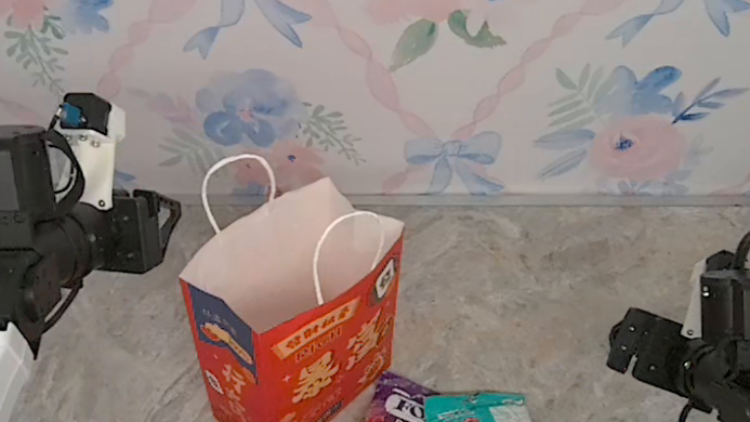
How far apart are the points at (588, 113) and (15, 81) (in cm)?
80.0
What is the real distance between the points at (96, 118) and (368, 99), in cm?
55.4
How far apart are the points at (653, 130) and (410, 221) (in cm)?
37.4
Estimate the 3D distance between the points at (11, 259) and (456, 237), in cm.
77.0
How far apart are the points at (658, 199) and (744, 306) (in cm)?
64.4
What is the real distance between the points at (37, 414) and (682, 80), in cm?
96.0
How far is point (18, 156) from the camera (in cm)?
56.2
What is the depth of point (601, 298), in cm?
112.7
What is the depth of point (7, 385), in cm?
50.4
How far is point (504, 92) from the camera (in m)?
1.130
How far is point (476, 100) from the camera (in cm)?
113.8
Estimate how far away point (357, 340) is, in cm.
87.7
